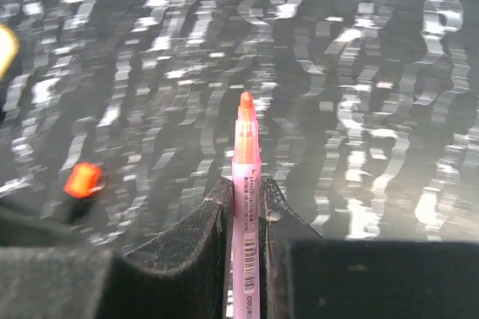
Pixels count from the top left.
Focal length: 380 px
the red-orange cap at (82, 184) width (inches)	1.4
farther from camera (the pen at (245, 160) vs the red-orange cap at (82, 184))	red-orange cap
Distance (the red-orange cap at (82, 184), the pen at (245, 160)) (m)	0.366
